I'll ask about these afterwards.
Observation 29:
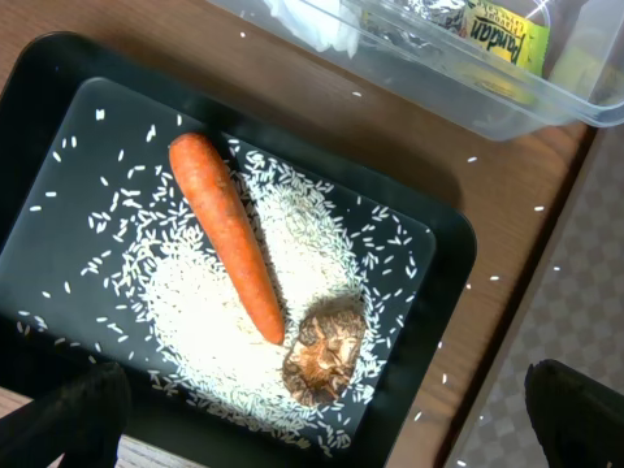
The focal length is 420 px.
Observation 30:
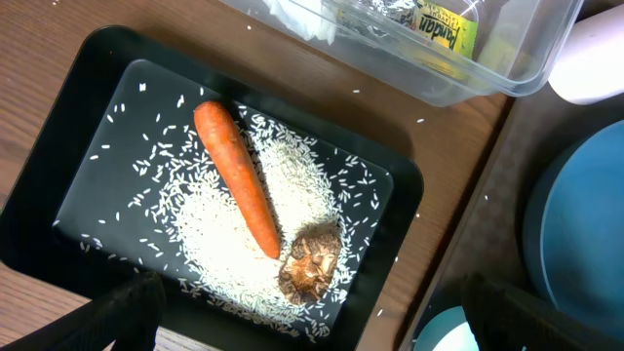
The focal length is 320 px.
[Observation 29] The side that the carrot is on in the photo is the left.
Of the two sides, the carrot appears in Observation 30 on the left.
